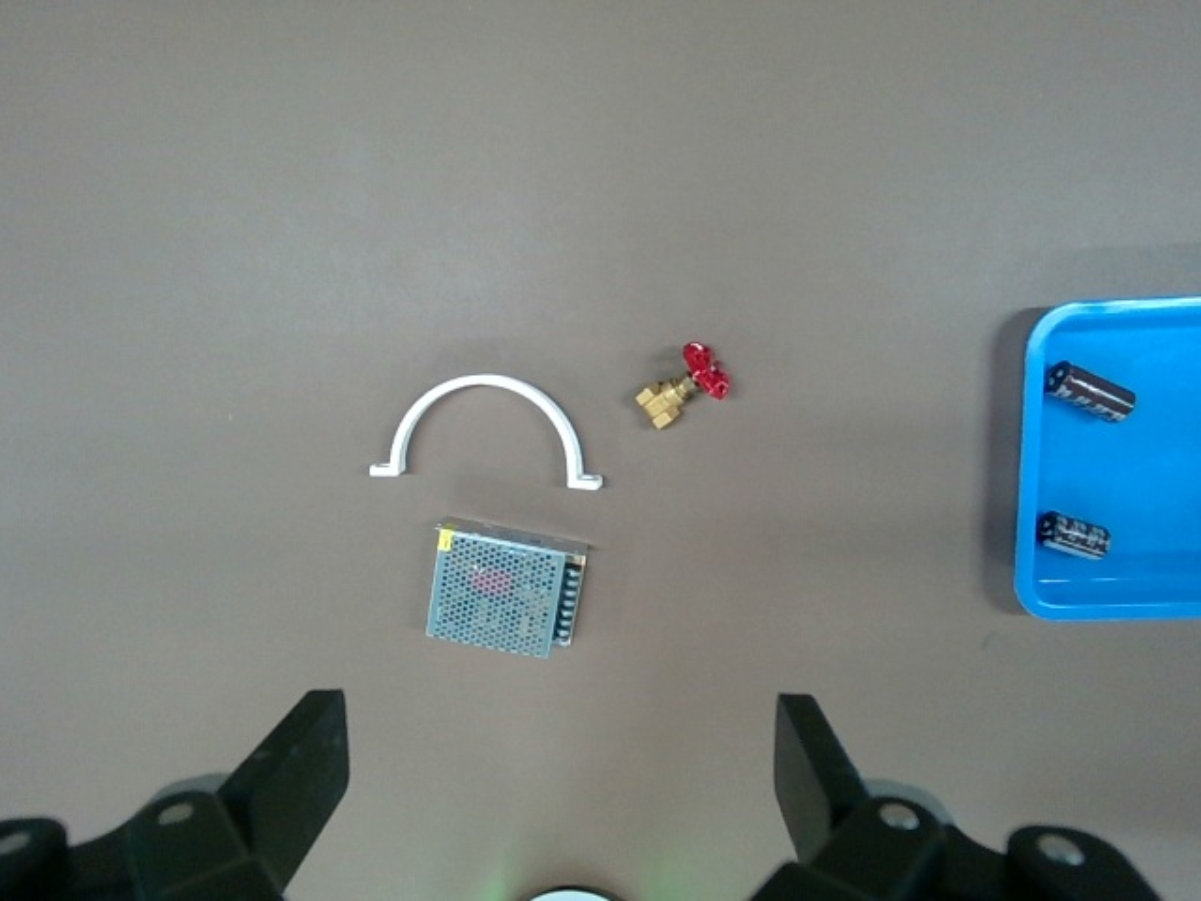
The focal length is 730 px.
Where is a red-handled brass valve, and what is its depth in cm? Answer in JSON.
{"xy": [661, 398], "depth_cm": 60.0}
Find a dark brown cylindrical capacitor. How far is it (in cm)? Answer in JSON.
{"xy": [1070, 383], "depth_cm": 57.6}
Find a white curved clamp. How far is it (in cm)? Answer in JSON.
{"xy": [398, 460], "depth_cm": 62.3}
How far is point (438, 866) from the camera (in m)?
0.711
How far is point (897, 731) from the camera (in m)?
0.662
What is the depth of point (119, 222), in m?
0.623
